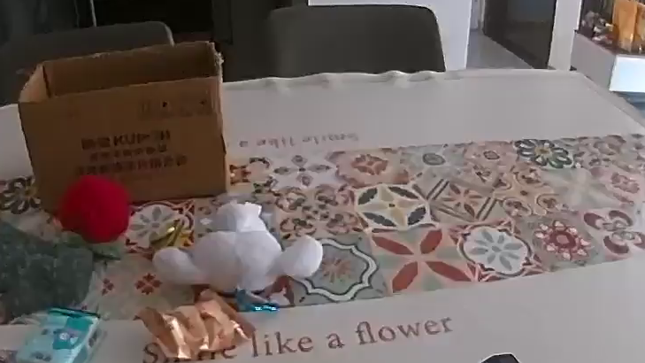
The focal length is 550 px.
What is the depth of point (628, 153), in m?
0.699
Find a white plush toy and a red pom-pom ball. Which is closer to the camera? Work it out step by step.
White plush toy: pixel (239, 256), depth ≈ 48.9 cm
Red pom-pom ball: pixel (92, 204), depth ≈ 54.9 cm
Comparison: 48.9 < 54.9
Closer to the camera: white plush toy
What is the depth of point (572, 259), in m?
0.515
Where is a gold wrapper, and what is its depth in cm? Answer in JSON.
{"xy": [204, 328], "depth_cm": 44.7}
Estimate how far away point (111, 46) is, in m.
0.967
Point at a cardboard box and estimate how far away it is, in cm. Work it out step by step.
Position in the image: (131, 116)
Opposite edges: (26, 137), (221, 116)
Size in the image = √((221 - 26)² + (137 - 116)²) = 196 px
Real size ≈ 22.4 cm
Depth = focal length × real size / size in the image = 550 × 22.4 / 196 = 62.9 cm
